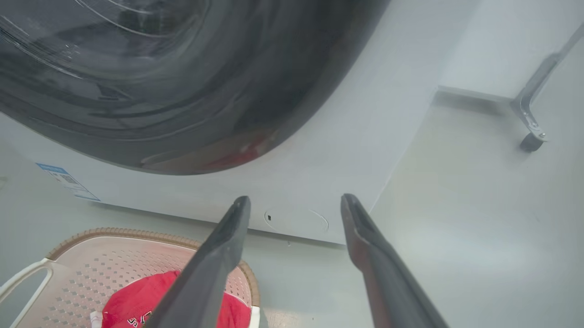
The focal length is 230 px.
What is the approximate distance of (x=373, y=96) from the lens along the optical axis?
18.9 cm

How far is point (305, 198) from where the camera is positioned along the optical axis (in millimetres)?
324

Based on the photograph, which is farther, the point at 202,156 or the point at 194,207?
the point at 194,207

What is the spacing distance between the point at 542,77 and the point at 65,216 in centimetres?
138.2

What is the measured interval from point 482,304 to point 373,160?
14.08 inches

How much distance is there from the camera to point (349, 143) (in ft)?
0.765

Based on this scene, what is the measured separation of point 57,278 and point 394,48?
48.9cm

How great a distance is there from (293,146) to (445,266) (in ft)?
1.266

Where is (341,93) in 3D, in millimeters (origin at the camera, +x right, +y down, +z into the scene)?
(42, -76, 192)

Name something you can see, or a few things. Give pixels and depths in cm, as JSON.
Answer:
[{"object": "caster", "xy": [531, 140], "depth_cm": 63.2}]

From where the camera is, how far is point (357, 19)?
123mm

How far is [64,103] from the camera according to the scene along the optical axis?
24.2 cm

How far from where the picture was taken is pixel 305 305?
386 millimetres

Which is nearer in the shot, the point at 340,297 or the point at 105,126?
the point at 105,126

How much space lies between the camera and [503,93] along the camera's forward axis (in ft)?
2.426

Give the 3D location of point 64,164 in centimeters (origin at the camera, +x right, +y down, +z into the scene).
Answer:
(-40.0, -3.0, 38.0)

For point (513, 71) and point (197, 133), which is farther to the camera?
point (513, 71)

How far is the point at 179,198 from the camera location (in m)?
0.395
